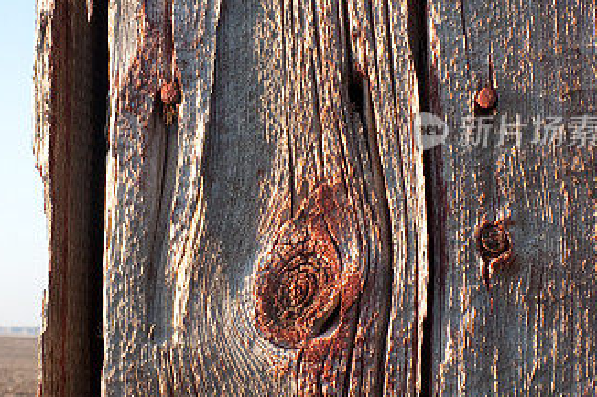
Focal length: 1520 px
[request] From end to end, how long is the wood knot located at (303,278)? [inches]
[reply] 2.9 in
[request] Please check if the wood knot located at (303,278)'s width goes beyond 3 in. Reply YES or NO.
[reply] NO
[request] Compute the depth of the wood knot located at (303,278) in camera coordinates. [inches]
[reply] 26.7 in
